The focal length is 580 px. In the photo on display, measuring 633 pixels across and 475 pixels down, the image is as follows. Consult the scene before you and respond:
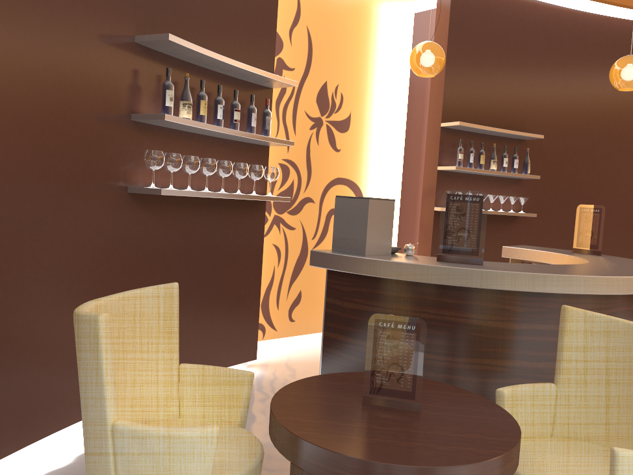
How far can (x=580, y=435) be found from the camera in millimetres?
2454

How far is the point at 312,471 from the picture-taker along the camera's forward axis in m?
1.73

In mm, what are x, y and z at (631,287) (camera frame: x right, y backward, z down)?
(1733, -3172, 275)

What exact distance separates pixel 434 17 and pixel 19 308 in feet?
19.4

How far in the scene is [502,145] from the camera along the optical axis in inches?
253

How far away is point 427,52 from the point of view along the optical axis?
467cm

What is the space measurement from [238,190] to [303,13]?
7.89ft

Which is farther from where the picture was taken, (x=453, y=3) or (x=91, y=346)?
(x=453, y=3)

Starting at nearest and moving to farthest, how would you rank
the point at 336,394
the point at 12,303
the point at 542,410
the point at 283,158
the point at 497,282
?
the point at 336,394, the point at 542,410, the point at 12,303, the point at 497,282, the point at 283,158

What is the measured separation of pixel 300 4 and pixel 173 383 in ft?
14.0

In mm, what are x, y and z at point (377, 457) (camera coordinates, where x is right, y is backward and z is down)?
(177, -1664, 633)

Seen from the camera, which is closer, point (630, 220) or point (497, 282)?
point (497, 282)

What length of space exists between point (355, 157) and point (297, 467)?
4.76 meters

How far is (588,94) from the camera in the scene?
269 inches

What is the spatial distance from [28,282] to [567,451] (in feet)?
8.25

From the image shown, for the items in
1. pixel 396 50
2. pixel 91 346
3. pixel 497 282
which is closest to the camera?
pixel 91 346

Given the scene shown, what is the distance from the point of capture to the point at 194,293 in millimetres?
3995

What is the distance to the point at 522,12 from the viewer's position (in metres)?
6.38

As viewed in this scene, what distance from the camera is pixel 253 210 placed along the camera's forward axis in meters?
4.43

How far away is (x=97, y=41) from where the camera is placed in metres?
3.06

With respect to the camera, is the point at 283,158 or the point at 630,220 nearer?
the point at 283,158

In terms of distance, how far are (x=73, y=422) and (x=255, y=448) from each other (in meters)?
1.48

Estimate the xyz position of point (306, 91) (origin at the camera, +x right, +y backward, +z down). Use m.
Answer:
(-0.10, -5.70, -1.44)
